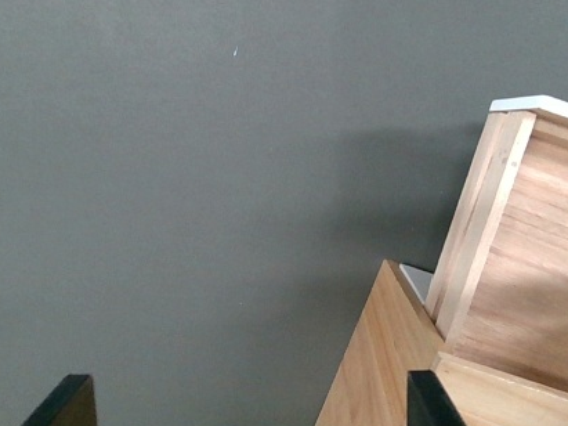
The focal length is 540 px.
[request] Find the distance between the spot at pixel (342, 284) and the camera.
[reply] About 55.9 cm
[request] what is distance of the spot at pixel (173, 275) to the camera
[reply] About 55.7 cm
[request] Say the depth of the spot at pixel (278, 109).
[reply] About 51.4 cm
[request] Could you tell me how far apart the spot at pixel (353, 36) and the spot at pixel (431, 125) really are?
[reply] About 11.4 cm
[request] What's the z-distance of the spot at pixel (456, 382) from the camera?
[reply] About 35.0 cm
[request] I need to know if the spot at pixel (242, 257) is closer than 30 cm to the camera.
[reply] No
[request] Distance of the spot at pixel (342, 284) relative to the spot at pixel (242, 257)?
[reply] About 10.7 cm
